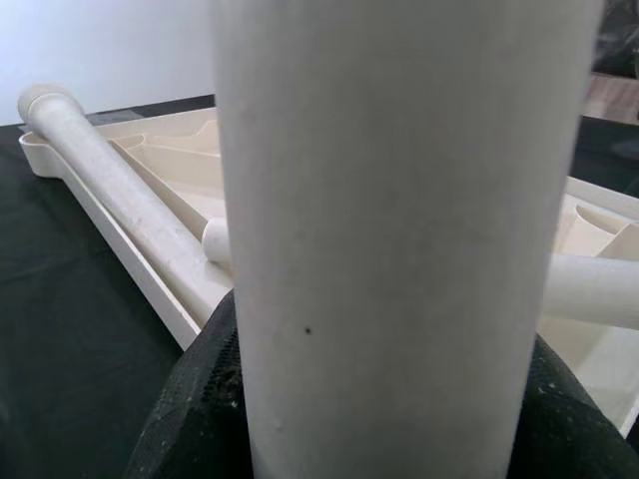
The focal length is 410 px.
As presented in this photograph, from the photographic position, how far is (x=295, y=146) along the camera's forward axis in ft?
0.159

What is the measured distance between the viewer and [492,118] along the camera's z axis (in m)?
0.045

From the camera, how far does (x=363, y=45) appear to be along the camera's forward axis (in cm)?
4.1

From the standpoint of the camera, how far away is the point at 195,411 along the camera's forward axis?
58mm

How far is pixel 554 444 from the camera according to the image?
0.058 meters

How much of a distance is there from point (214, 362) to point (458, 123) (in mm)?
49

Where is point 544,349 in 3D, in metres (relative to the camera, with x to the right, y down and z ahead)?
(0.041, 0.021, 0.074)

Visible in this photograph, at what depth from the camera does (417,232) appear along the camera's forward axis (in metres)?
0.048

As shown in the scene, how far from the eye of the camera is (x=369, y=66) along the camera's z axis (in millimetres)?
42

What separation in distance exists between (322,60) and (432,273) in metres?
0.028

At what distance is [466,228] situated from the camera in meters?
0.048

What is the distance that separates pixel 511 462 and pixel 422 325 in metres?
0.029

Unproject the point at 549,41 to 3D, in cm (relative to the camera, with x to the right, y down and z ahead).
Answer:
(2.5, -2.1, 4.3)

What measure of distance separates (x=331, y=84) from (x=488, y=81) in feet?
0.056

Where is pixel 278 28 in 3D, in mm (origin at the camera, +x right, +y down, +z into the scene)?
(-5, -23, 44)

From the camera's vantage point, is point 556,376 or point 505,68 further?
point 556,376

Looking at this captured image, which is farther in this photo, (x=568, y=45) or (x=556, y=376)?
(x=556, y=376)

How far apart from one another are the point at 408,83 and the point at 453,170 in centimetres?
1.1

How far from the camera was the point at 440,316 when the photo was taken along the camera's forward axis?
52mm

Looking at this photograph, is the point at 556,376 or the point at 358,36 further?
the point at 556,376
